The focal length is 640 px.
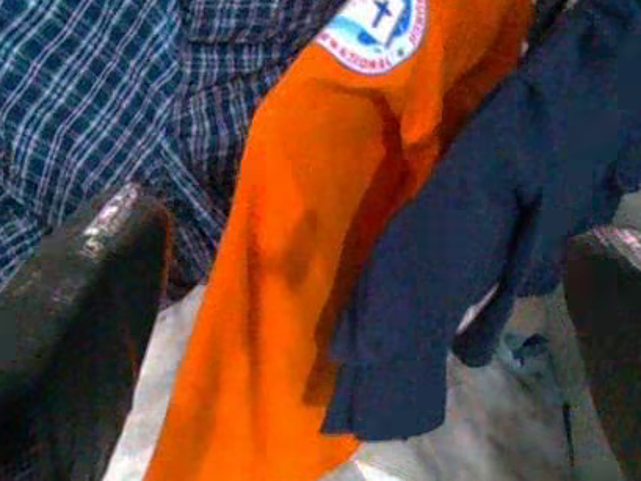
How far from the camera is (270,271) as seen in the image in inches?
14.98

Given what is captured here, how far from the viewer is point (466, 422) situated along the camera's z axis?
0.988 m

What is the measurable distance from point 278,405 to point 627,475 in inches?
14.02

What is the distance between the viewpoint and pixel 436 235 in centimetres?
36.7

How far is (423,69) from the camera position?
0.362 m

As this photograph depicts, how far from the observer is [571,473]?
944 mm

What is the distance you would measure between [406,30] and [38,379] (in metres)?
0.328

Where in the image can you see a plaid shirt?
[96, 49]

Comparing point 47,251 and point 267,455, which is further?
point 267,455

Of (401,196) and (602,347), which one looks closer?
(602,347)

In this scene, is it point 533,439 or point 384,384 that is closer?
point 384,384

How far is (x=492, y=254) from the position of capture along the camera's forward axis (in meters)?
0.388

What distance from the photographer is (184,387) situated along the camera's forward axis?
36.1 cm

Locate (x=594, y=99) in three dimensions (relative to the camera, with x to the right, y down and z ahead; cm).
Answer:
(16.4, -8.4, 37.4)

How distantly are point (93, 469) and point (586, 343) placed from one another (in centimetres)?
7.3

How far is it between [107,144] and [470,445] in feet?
2.455

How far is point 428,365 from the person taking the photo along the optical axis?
1.268ft

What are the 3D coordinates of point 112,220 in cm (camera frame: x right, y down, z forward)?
(-2.7, -0.3, 8.3)
